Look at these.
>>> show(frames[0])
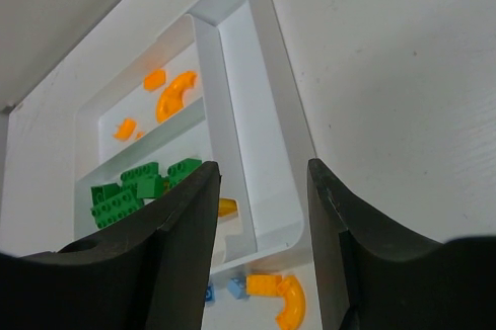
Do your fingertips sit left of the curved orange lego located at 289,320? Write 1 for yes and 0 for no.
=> 1
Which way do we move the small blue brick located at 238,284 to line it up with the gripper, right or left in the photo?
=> right
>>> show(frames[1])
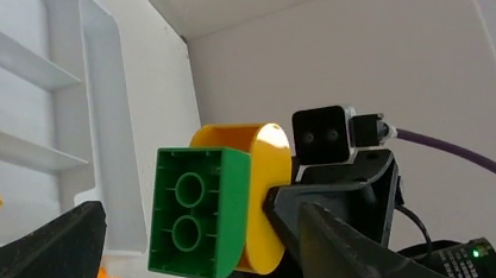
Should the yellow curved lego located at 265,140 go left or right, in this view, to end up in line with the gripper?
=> left
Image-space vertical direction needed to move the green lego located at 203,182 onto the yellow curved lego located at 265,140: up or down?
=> up
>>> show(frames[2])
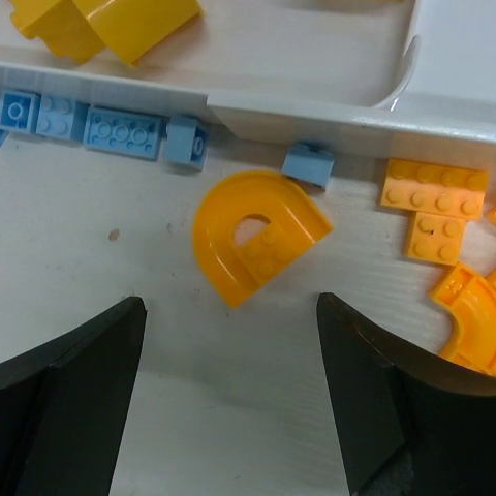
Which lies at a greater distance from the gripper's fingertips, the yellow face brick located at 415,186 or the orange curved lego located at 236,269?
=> yellow face brick
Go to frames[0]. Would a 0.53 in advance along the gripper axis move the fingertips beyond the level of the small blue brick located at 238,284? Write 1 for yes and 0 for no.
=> 0
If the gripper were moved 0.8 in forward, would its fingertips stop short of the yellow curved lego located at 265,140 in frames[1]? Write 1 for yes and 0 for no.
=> 1
